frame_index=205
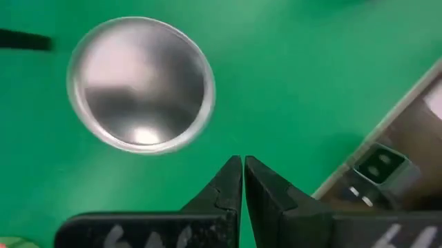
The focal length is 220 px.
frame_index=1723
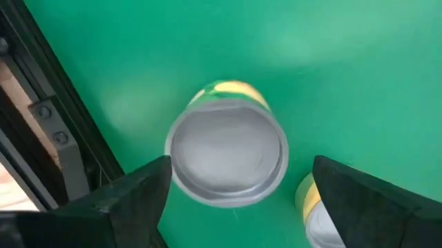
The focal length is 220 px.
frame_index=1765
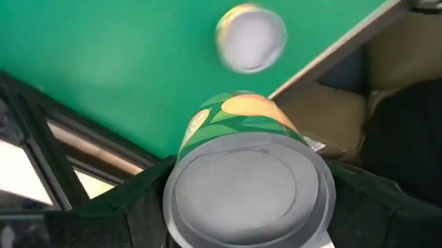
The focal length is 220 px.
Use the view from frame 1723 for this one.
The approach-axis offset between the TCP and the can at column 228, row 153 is 0.6 inches.
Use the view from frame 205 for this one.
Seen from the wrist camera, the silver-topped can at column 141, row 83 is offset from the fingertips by 2.0 inches left.
